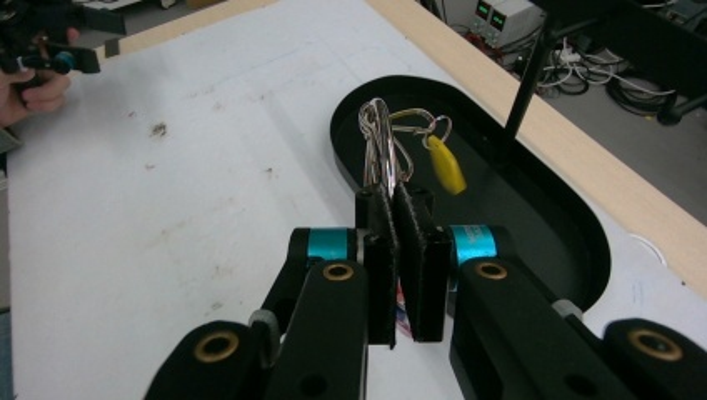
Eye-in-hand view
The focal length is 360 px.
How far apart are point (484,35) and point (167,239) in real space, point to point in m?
That's roughly 1.462 m.
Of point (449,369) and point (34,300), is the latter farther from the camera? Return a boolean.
True
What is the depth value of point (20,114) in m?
It's 0.412 m away.
